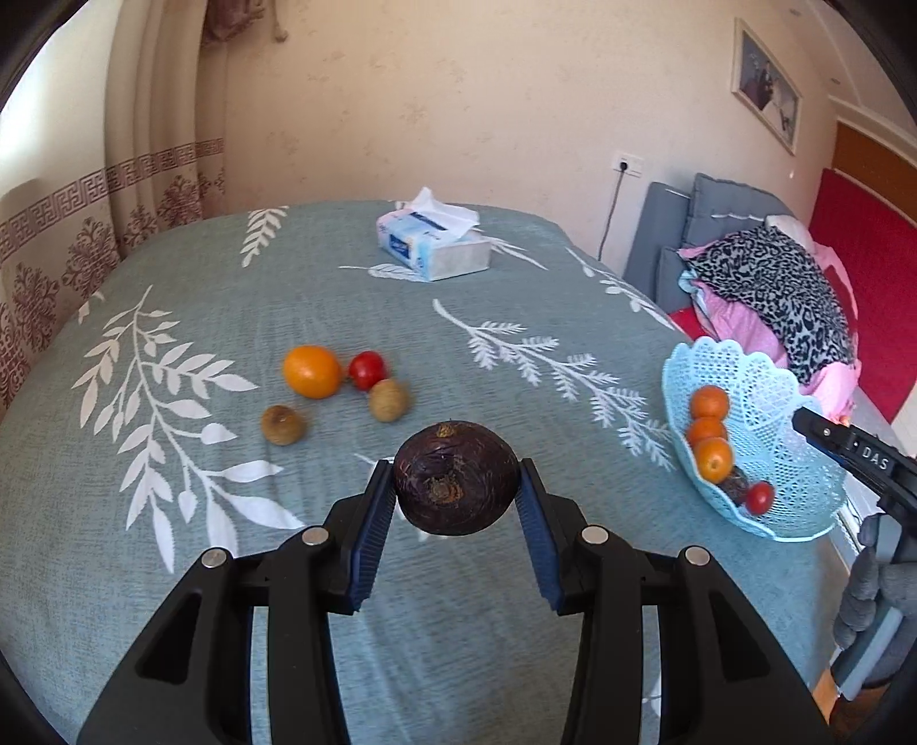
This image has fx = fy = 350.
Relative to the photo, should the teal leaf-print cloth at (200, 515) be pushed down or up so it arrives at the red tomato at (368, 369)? up
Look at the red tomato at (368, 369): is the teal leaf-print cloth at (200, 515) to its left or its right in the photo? left
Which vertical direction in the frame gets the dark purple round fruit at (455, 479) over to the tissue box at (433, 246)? up
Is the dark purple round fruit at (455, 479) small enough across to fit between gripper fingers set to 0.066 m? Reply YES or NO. YES.
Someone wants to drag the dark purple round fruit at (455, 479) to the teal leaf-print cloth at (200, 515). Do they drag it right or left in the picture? left
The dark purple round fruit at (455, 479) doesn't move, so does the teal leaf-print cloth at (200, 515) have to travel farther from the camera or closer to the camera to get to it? closer
